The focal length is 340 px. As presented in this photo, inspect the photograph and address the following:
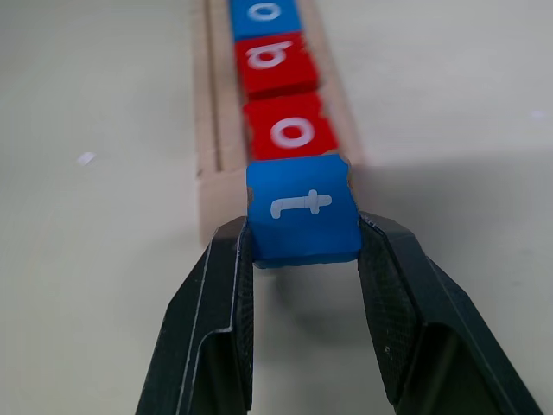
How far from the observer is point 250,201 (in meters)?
0.098

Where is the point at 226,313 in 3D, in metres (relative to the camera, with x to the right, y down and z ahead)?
(-0.008, 0.019, 0.061)

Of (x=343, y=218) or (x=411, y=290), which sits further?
(x=343, y=218)

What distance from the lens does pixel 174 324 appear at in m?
0.060

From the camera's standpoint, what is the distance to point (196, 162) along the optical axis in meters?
0.128

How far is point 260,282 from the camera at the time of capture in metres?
0.106

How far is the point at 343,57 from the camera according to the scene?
15.4 centimetres

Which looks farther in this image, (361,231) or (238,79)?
(238,79)

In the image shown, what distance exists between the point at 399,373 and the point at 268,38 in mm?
138

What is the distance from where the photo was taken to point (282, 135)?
0.408ft

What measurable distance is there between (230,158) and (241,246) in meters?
0.057

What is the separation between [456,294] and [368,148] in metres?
0.078

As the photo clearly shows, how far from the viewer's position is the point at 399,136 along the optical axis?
0.133 metres

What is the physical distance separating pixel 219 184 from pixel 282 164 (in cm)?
3.1

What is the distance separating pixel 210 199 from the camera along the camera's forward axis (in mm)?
120

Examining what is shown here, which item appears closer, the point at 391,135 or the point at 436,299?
the point at 436,299

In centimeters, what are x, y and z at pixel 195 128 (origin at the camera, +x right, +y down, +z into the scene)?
(-3.0, -3.1, 13.5)

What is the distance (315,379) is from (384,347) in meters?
0.020

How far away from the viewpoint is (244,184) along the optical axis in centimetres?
12.1

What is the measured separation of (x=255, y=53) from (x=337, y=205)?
87 millimetres

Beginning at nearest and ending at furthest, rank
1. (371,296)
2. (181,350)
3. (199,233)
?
(181,350) → (371,296) → (199,233)

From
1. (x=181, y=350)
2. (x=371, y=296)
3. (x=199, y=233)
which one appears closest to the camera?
(x=181, y=350)

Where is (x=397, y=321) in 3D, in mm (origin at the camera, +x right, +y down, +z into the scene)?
(24, 22, 66)
